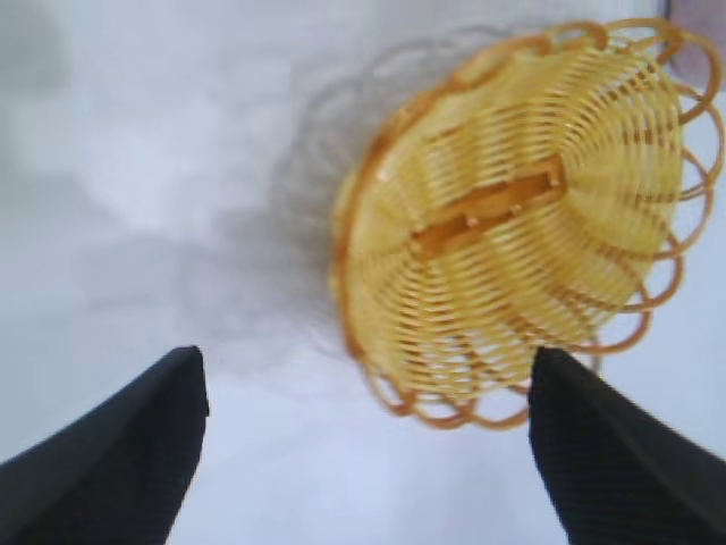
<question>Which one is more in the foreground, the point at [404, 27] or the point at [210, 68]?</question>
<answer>the point at [210, 68]</answer>
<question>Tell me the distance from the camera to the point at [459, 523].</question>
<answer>25.9 centimeters</answer>
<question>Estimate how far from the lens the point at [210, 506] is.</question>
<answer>20.6 centimeters</answer>
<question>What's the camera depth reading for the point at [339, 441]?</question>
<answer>22.3 centimeters</answer>
